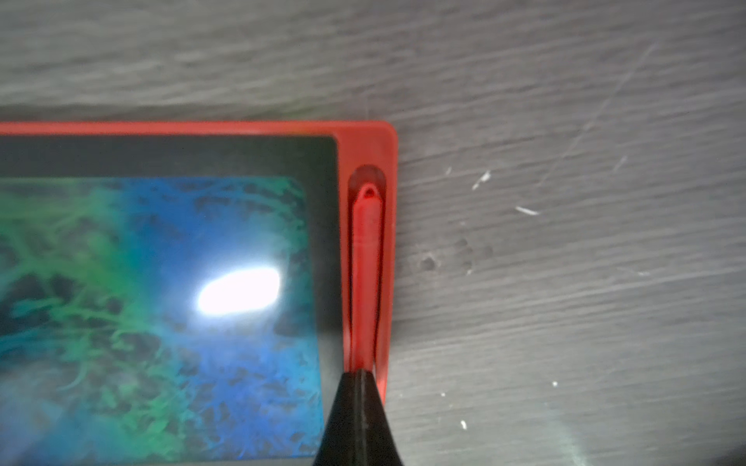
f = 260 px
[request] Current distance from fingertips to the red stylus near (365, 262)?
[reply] 48 mm
